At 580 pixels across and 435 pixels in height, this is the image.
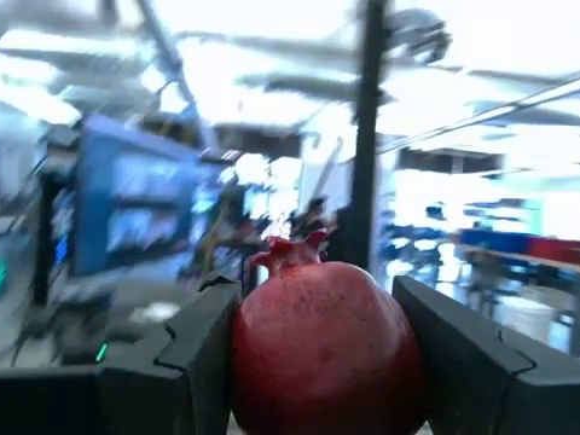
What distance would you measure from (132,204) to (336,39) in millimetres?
3274

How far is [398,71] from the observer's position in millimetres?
4092

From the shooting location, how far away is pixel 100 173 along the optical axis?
102.3cm

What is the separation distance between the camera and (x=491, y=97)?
4.331 meters

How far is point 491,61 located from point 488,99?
0.563m

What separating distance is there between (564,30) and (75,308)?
14.030 feet

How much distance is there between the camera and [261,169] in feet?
15.484

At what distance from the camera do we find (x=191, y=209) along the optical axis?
1.610 m

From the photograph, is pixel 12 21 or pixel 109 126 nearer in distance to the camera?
pixel 109 126

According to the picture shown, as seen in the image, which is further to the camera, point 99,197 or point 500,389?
point 99,197

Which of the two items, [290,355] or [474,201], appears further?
[474,201]

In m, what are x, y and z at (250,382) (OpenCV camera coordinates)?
(-0.008, 0.034, 0.080)

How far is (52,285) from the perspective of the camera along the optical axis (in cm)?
109.7

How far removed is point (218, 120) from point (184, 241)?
3586 millimetres

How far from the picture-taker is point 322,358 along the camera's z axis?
0.077m

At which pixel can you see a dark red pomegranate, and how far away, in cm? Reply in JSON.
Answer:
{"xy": [324, 344], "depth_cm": 7.8}

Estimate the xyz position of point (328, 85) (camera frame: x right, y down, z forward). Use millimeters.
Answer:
(420, -1469, 4364)

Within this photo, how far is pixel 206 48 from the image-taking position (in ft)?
13.152
